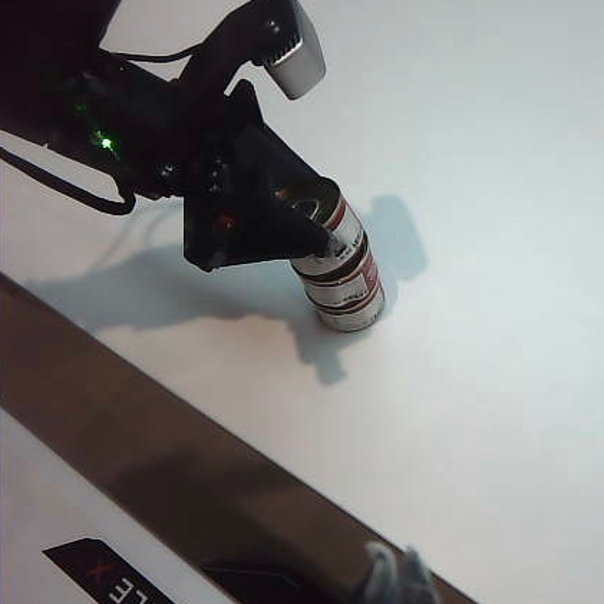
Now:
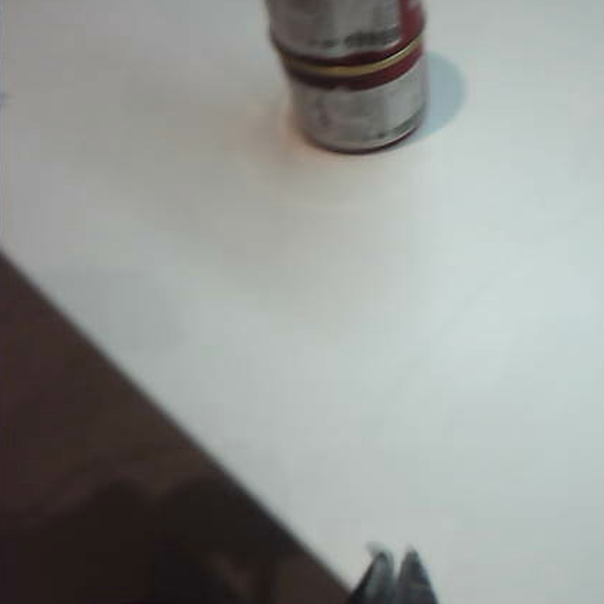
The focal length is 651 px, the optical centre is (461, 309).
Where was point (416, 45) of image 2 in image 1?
[376, 286]
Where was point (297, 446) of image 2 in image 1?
[348, 484]
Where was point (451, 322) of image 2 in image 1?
[406, 419]
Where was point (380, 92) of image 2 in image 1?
[362, 310]
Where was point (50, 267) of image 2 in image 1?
[221, 412]
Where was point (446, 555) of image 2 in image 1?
[412, 521]
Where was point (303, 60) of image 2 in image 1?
[324, 307]
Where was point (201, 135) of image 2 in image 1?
[274, 329]
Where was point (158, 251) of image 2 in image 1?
[269, 398]
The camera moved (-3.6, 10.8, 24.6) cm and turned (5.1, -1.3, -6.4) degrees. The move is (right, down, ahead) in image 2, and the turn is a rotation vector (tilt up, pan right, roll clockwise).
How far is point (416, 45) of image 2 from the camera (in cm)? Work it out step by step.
In image 1: (376, 286)
Lens distortion: small
Corrected for the turn = (376, 286) rotated by (-5.1, 1.3, 6.4) degrees = (391, 335)
Parallax in y = 335 - 45 = 290 px
Pixels from centre = 335 - 309 = 26 px
Depth = (focal length * move down - pixels from centre * move ahead) / parallax = (651 * 10.8 - 26 * 24.6) / 290 = (7030.8 - 639.6) / 290 = 6391.2 / 290 = 22.0 cm
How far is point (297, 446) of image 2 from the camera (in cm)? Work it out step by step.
In image 1: (348, 484)
Lens distortion: small
Corrected for the turn = (348, 484) rotated by (-5.1, 1.3, 6.4) degrees = (338, 533)
Parallax in y = 533 - 446 = 87 px
Pixels from centre = 533 - 309 = 224 px
Depth = (focal length * move down - pixels from centre * move ahead) / parallax = (651 * 10.8 - 224 * 24.6) / 87 = (7030.8 - 5510.4) / 87 = 1520.4 / 87 = 17.5 cm
